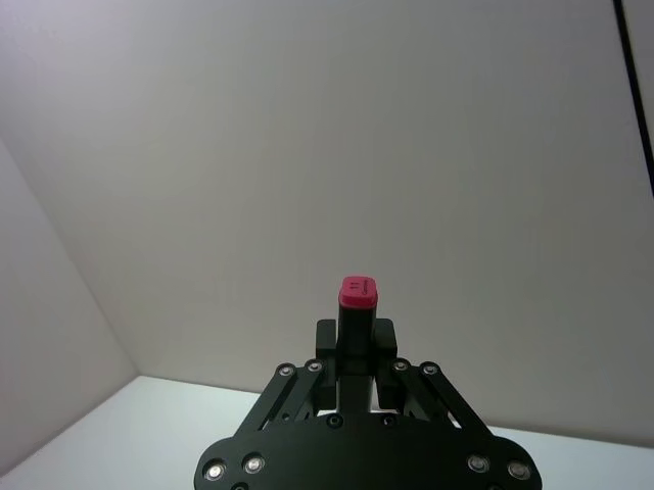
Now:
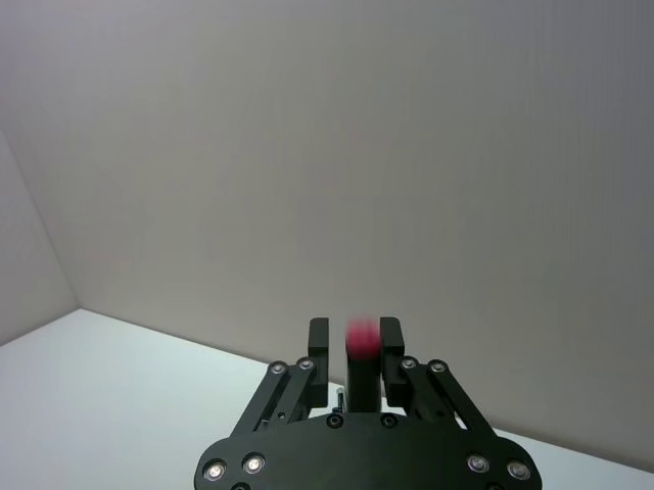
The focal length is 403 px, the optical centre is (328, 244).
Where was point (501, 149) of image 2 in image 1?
[449, 190]
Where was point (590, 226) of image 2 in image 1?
[536, 241]
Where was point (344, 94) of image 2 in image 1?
[318, 165]
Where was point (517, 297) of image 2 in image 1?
[496, 309]
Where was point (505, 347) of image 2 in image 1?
[499, 354]
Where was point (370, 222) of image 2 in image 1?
[362, 264]
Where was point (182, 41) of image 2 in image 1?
[185, 142]
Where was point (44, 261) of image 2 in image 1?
[102, 338]
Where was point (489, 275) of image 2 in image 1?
[469, 293]
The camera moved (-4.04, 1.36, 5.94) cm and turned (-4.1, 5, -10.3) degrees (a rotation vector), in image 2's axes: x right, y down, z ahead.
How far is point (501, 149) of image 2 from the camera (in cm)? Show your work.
Same point in image 1: (449, 190)
Lens distortion: small
Without the rotation = (449, 190) rotated by (4.1, -5, 10.3) degrees = (423, 181)
Shift in x = 423 − 501 = -78 px
Pixels from centre = 423 − 328 = 95 px
Depth = (focal length × move right − pixels from centre × move ahead) / shift = (403 × (-4.04) − 95 × 5.94) / (-78) = (-1628.12 − 564.3) / (-78) = -2192.42 / (-78) = 28.1 cm
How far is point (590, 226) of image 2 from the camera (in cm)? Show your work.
Same point in image 1: (536, 241)
Lens distortion: small
Without the rotation = (536, 241) rotated by (4.1, -5, 10.3) degrees = (493, 246)
Shift in x = 493 − 590 = -97 px
Pixels from centre = 493 − 328 = 165 px
Depth = (focal length × move right − pixels from centre × move ahead) / shift = (403 × (-4.04) − 165 × 5.94) / (-97) = (-1628.12 − 980.1) / (-97) = -2608.22 / (-97) = 26.9 cm
